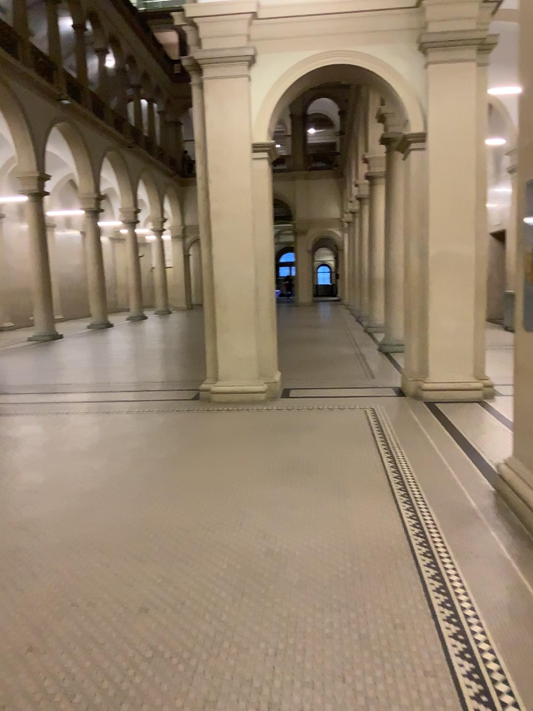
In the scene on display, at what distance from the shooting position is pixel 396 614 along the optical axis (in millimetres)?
2701

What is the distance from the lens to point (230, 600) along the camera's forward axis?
2846mm

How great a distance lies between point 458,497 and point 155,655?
7.91ft

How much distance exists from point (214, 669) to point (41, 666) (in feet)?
2.29

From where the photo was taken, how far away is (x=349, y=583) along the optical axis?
297 centimetres

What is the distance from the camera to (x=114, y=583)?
3.04 metres

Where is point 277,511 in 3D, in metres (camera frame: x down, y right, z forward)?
(1.08, 0.08, 3.90)

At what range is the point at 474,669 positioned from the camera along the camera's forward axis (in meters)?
2.30

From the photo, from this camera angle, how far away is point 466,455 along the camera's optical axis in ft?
15.9

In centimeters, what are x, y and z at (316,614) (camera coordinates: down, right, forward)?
(123, 24, 272)

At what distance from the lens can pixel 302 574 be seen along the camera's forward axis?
307cm

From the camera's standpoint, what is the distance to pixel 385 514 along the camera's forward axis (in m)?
3.80

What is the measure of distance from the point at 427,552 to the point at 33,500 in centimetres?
273

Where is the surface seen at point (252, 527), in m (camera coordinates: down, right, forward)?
(1.12, -0.08, 3.66)

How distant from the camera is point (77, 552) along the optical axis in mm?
3393
